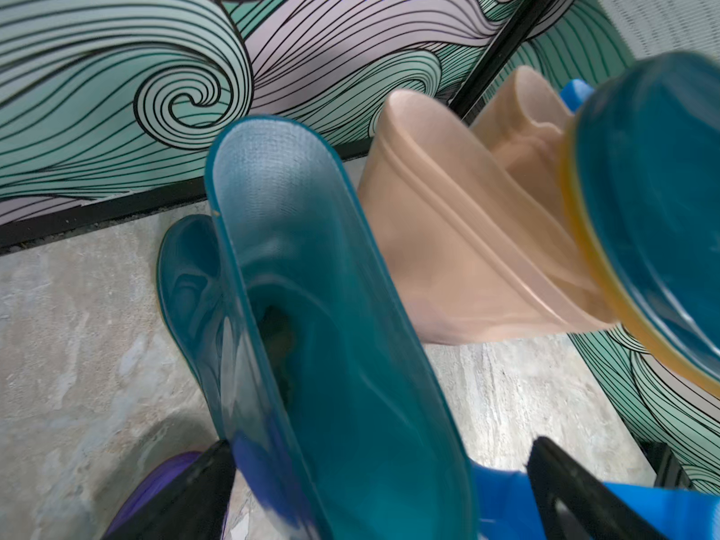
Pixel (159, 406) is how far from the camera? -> Maybe 291 millimeters.
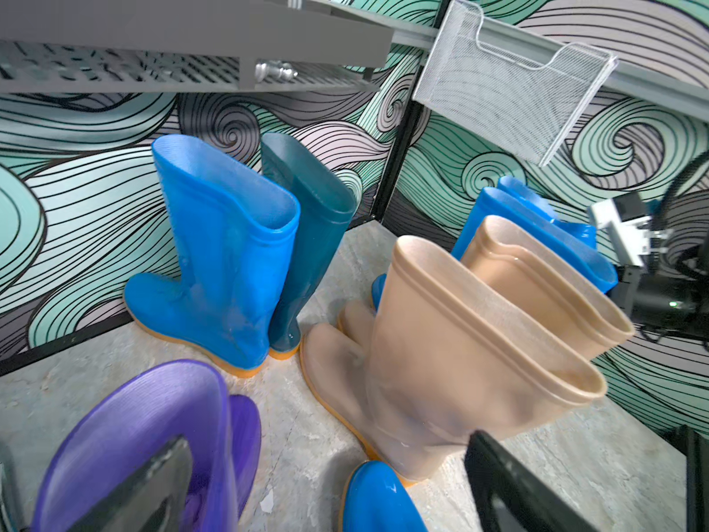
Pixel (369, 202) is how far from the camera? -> Maybe 824 millimeters.
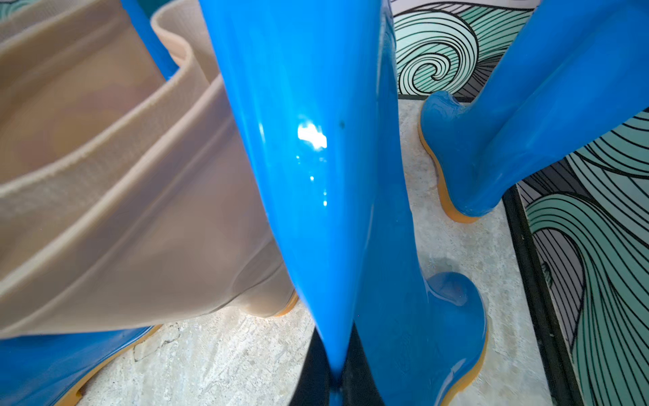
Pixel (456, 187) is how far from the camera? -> Maybe 328 millimeters.
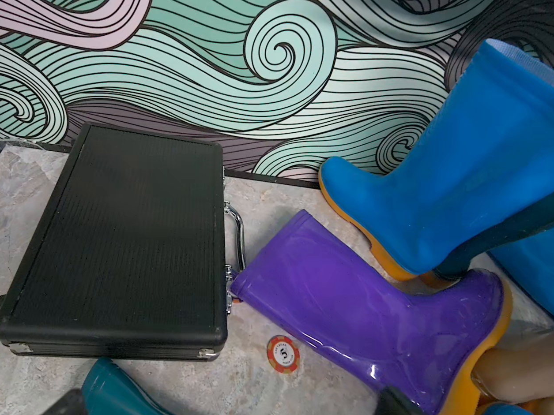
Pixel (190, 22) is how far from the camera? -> Maybe 394 millimeters.
